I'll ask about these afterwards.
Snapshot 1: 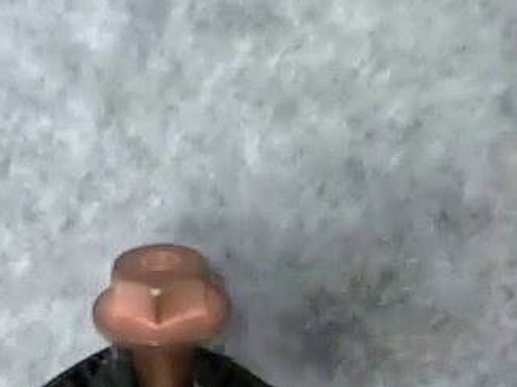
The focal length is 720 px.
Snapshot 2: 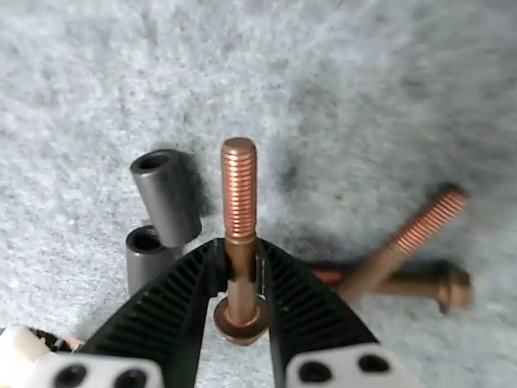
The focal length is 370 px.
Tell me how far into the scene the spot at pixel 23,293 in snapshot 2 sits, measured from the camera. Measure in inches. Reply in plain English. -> The estimated depth of the spot at pixel 23,293 in snapshot 2 from the camera is 7.7in.
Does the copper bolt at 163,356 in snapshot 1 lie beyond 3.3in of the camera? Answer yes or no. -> yes
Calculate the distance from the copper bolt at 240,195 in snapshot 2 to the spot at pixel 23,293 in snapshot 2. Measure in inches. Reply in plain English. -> The estimated distance from the spot at pixel 23,293 in snapshot 2 to the copper bolt at 240,195 in snapshot 2 is 6.1in.
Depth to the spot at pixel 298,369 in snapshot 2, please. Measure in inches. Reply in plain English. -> Along the camera's viewing axis, the spot at pixel 298,369 in snapshot 2 is 2.8in out.
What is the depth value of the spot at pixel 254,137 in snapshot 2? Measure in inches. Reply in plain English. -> From the lens, the spot at pixel 254,137 in snapshot 2 is about 5.1in away.
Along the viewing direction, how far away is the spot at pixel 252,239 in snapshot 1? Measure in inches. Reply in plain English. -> Looking through the camera, the spot at pixel 252,239 in snapshot 1 is about 5.2in away.
